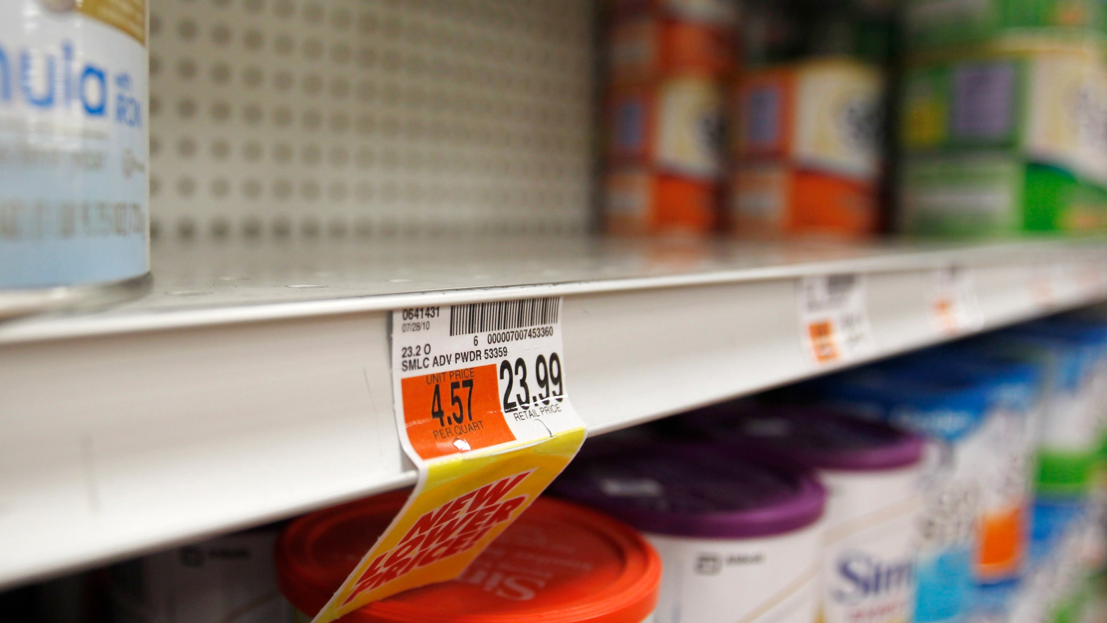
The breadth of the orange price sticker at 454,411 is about 2.5 centimeters.
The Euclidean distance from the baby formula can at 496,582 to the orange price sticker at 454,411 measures 10.2 centimeters.
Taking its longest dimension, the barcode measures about 3.0 centimeters.
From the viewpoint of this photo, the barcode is 28.4 centimeters away.
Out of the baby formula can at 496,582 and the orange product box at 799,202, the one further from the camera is the orange product box.
